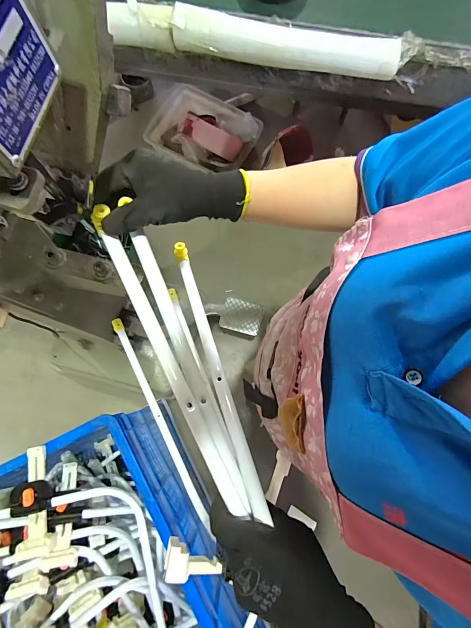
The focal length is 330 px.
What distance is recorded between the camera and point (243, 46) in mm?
697

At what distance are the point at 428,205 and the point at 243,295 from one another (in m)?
1.291

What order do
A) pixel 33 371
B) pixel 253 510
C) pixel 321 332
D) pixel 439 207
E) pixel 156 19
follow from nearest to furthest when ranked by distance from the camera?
pixel 439 207
pixel 321 332
pixel 253 510
pixel 156 19
pixel 33 371

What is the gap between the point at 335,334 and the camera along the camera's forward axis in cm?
22.9

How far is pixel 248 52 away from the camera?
0.708 metres

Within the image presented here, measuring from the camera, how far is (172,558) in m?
0.442

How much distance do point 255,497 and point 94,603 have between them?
617mm

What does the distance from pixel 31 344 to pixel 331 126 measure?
6.143 feet

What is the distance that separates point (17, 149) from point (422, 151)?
0.979ft

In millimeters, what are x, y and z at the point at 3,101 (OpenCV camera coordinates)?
(-117, -107, 165)

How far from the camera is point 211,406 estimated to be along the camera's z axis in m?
0.346

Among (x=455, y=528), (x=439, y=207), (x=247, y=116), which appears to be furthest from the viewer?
(x=247, y=116)

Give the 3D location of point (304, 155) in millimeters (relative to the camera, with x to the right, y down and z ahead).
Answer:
(283, -650, 1344)

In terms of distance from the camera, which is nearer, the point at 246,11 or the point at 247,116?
the point at 246,11

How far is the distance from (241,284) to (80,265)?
3.282ft

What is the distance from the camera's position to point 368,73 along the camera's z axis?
0.711 meters

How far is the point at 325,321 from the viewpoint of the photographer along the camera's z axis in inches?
9.42

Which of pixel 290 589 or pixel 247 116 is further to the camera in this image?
pixel 247 116

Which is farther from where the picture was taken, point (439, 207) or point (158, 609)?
point (158, 609)

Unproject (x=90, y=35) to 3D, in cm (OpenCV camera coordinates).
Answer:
(-9.6, -18.4, 21.7)

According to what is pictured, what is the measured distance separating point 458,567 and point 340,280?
17.5 centimetres

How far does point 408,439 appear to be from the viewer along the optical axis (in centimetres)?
18.6

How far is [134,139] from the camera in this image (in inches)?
59.91
